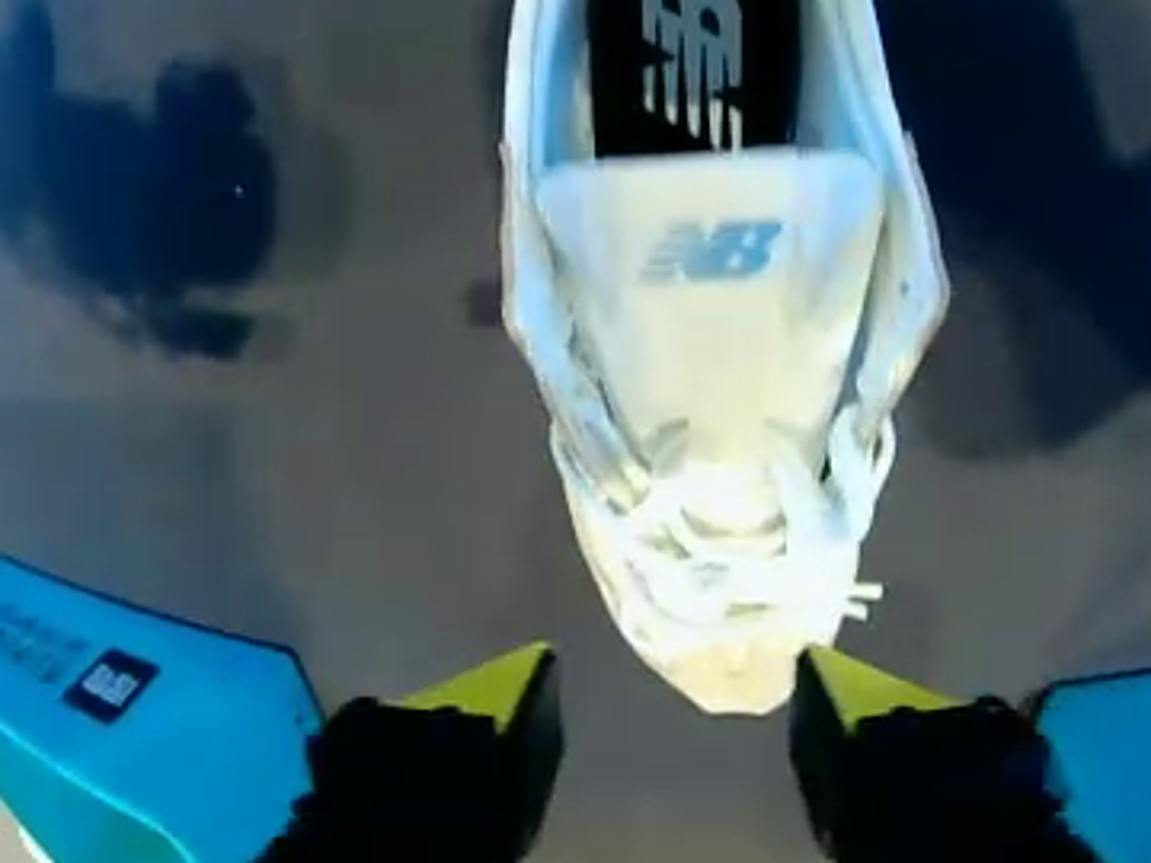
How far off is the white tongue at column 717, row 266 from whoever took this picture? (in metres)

about 0.129 metres

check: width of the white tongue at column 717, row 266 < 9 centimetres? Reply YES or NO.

YES

